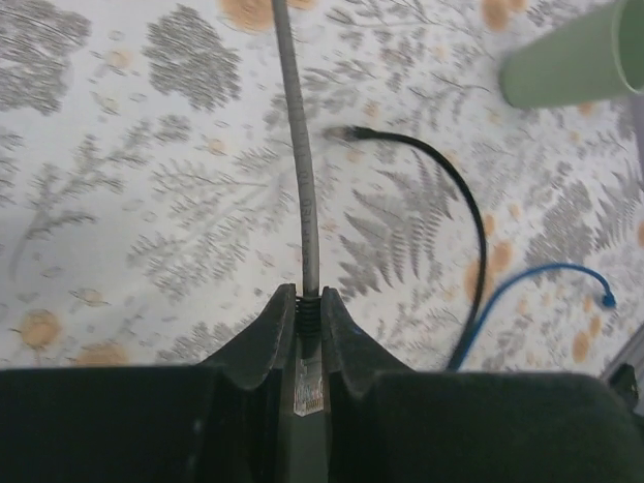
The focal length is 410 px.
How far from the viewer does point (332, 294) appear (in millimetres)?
130

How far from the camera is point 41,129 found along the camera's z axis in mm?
211

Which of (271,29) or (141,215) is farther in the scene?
(271,29)

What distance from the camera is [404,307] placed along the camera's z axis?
35.0 cm

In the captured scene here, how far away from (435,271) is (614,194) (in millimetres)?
342

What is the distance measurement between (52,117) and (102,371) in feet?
0.763

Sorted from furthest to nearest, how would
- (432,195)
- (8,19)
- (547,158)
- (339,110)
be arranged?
(547,158) → (432,195) → (339,110) → (8,19)

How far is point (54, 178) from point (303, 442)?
0.226 metres

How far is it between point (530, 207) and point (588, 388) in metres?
0.459

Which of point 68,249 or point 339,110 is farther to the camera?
point 339,110

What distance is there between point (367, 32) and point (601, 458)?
34.2 cm

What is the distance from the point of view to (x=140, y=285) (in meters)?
0.238

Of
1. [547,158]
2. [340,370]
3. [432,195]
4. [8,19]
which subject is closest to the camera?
[340,370]

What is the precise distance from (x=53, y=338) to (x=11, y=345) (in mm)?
19

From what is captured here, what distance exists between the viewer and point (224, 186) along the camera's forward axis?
26.4cm

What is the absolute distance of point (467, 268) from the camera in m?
0.391

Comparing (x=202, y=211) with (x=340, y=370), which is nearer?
(x=340, y=370)

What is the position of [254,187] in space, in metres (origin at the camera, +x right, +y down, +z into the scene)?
(-0.046, -0.036, 0.275)

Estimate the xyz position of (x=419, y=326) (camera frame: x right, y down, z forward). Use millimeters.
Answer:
(86, 75, 360)

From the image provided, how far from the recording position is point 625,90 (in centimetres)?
33.0

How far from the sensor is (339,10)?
30.6 cm

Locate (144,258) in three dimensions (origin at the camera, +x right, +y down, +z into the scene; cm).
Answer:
(-10.6, 1.0, 23.9)

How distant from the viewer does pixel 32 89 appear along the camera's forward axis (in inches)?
8.18
